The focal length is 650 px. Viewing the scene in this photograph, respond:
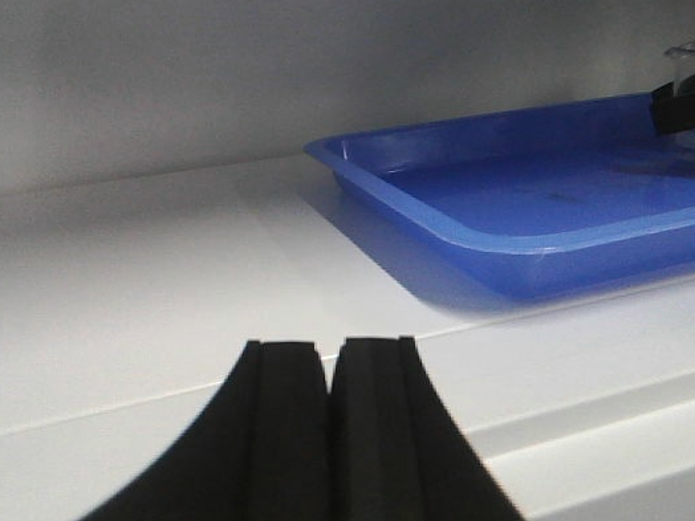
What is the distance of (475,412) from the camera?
203 mm

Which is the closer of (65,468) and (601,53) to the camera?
(65,468)

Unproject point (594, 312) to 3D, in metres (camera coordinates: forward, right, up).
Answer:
(0.259, 0.095, -0.020)

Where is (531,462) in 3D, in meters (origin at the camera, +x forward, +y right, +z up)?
(0.189, 0.051, -0.056)

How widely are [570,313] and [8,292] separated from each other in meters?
0.263

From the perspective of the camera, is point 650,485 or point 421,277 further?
point 421,277

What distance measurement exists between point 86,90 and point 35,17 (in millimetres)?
63

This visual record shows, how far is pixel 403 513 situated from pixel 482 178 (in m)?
0.389

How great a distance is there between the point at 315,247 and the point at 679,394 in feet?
0.626

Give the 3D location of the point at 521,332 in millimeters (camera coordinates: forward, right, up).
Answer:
(248, 65, -26)

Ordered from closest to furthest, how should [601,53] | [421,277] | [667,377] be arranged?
[667,377], [421,277], [601,53]

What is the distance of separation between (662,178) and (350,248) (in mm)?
213

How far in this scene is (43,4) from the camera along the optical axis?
1.571 feet

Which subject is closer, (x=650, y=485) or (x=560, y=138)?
(x=650, y=485)

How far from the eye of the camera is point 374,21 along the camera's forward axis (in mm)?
568

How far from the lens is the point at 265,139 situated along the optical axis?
575mm

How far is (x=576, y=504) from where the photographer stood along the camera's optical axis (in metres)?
0.175

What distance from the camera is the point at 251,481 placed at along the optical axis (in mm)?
79

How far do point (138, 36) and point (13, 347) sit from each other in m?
0.325

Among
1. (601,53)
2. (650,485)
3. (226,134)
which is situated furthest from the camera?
(601,53)

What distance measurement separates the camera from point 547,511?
0.570 ft

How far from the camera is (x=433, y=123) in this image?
0.489 meters

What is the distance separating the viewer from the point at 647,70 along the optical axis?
67.4cm
